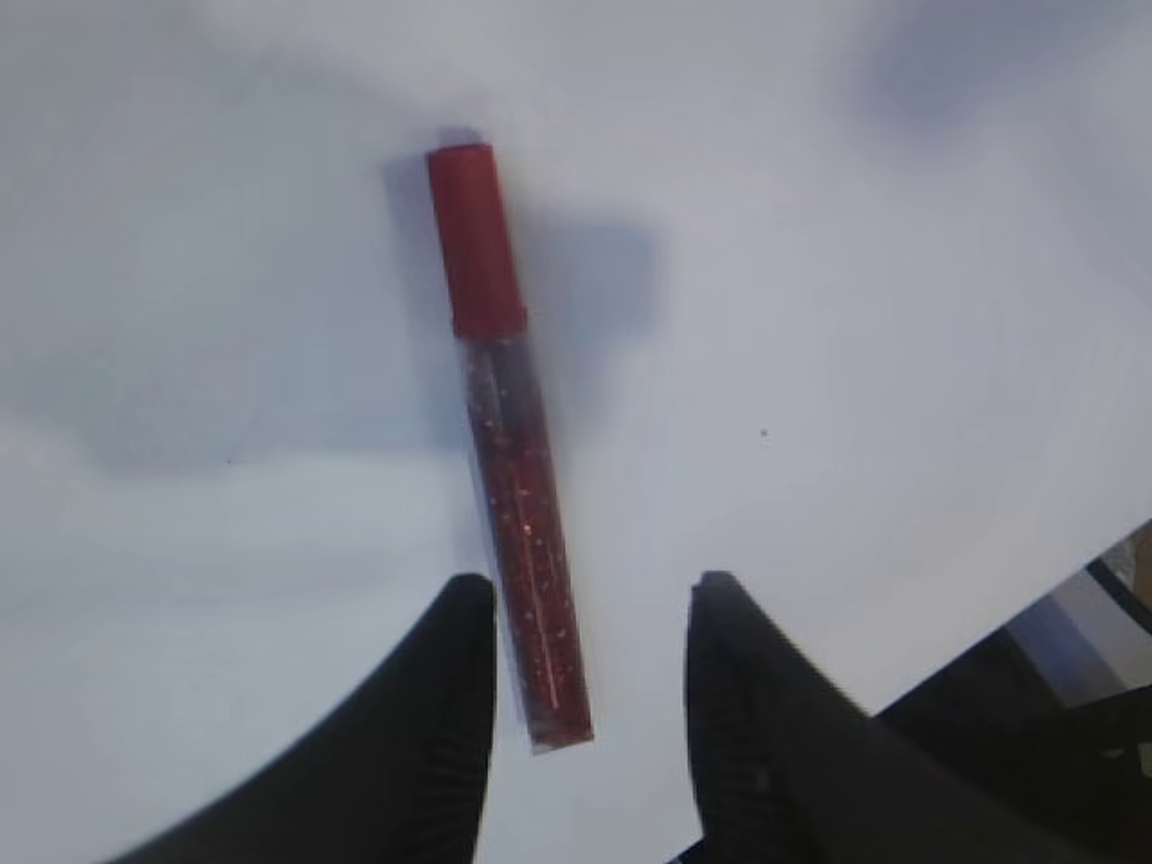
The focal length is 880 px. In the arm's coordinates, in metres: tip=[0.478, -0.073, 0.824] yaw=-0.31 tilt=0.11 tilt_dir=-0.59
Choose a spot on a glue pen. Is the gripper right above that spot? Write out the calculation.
Glue pen: at (510, 461)
Where the gripper would land: (561, 456)
Gap right in the picture ~ -0.010 m
Gap up in the picture ~ 0.001 m
Picture right, in the arm's axes = (cos(yaw), sin(yaw)) = (cos(-0.31), sin(-0.31)) = (0.952, -0.305)
Picture up, in the arm's axes = (-sin(yaw), cos(yaw)) = (0.305, 0.952)
Move = gap right * picture right + gap up * picture up = -0.010 * (0.952, -0.305) + 0.001 * (0.305, 0.952) = (-0.009, 0.004) m
Goal = tip + move = (0.478, -0.073) + (-0.009, 0.004) = (0.469, -0.069) m
Distance to move = sqrt((-0.009)**2 + 0.004**2) = 0.010 m
Lined up (within 0.02 m)? 0.010 < 0.02, so yes
